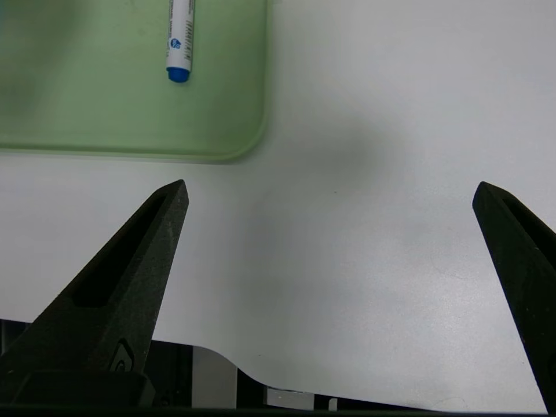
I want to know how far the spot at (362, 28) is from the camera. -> 9.8 inches
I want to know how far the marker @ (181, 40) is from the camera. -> 10.2 inches
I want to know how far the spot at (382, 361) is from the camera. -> 10.3 inches
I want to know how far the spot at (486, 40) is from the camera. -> 9.1 inches
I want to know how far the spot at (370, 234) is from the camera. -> 10.1 inches
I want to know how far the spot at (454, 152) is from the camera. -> 9.5 inches
